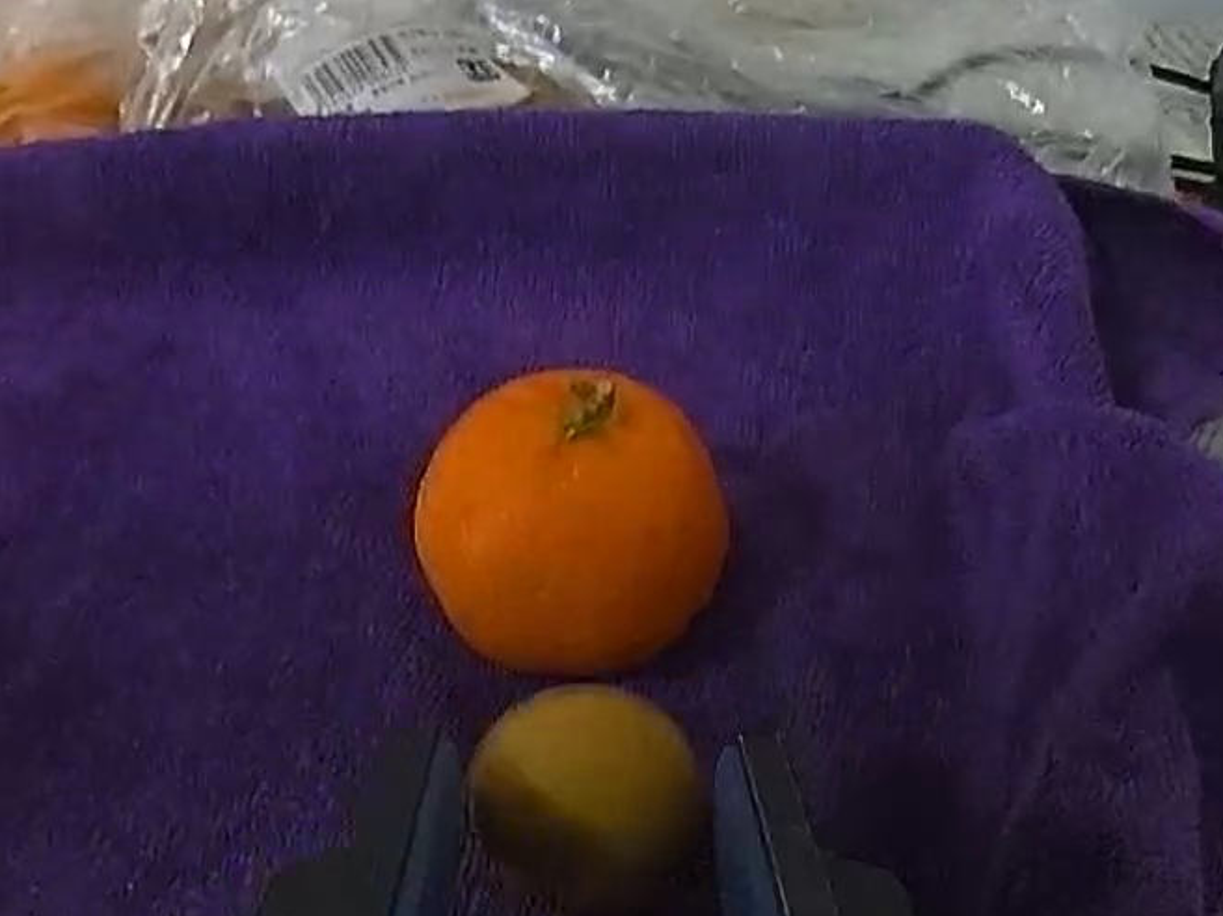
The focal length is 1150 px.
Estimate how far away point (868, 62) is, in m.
0.267
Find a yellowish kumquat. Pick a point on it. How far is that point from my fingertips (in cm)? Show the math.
Where the fingertips would meet: at (595, 794), depth ≈ 12.9 cm
Yellowish kumquat: at (589, 794), depth ≈ 11.1 cm
Forward = object depth - fingertip depth = 11.1 - 12.9 = -1.8 cm
Right of the fingertips ≈ -0.1 cm
Down from the fingertips ≈ -0.5 cm
Straight-line distance = sqrt(forward^2 + right^2 + down^2) = sqrt((-1.8)^2 + (-0.1)^2 + (-0.5)^2) = 1.9 cm
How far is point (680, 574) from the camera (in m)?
0.146
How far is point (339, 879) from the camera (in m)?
0.090
